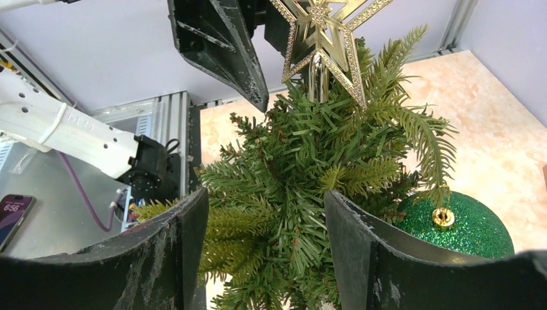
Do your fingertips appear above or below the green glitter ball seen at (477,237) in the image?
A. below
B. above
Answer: B.
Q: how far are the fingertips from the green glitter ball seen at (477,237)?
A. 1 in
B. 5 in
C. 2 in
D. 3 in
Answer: B.
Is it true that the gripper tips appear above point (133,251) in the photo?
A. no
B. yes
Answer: B.
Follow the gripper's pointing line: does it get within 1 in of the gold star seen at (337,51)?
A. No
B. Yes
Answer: A.
